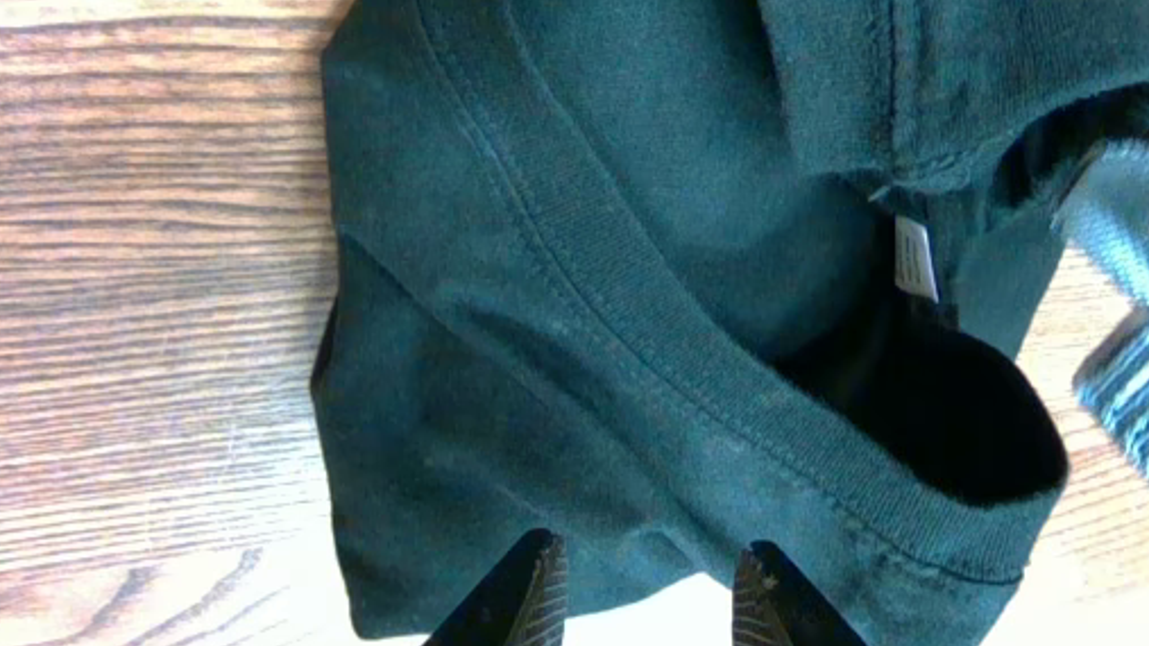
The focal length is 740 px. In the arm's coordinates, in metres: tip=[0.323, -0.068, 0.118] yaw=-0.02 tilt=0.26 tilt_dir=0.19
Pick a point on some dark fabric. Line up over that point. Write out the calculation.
Dark fabric: pixel (635, 370)
Where the gripper would land: (568, 342)
Gap right in the image ≈ 0.014 m
Gap up in the image ≈ -0.005 m
Image right, in the arm's axes = (cos(yaw), sin(yaw)) = (cos(-0.02), sin(-0.02)) = (1.000, -0.020)
Image up, in the arm's axes = (-sin(yaw), cos(yaw)) = (0.020, 1.000)
Move = gap right × image right + gap up × image up = 0.014 × (1.000, -0.020) + (-0.005) × (0.020, 1.000) = (0.014, -0.005) m
Goal = tip + move = (0.323, -0.068) + (0.014, -0.005) = (0.337, -0.073) m
Length of the move = √(0.014² + (-0.005)²) = 0.015 m
Already lined up (within 0.02 m)? 0.015 < 0.02, so yes
